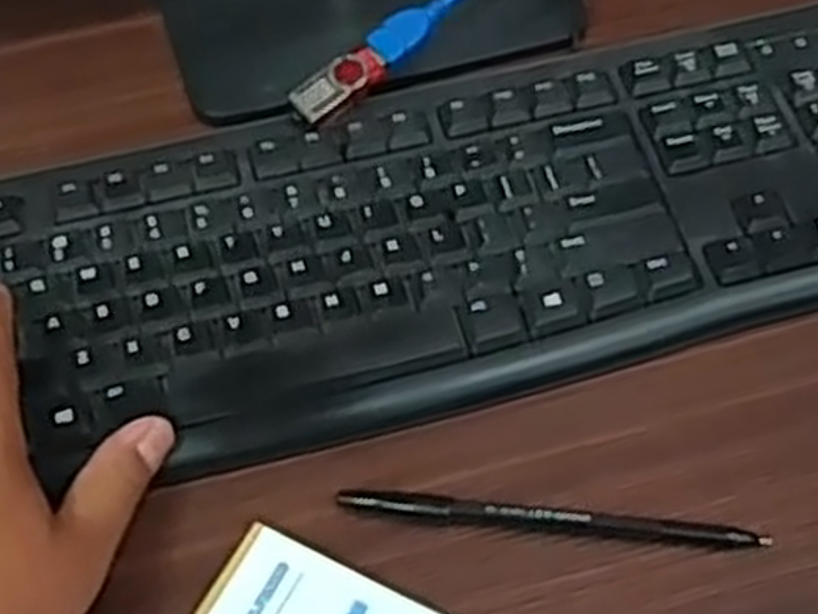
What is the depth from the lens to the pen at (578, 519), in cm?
41.9
